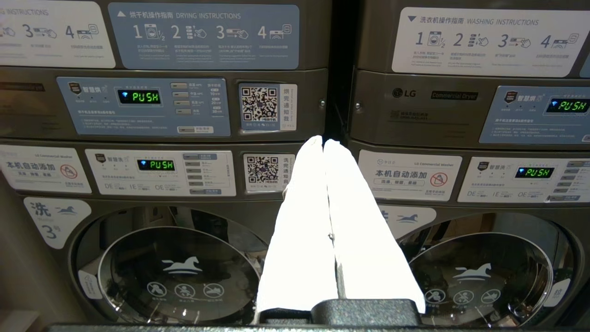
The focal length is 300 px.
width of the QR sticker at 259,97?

Approximately 6.3 cm.

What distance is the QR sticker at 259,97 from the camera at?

Approximately 52.9 cm.

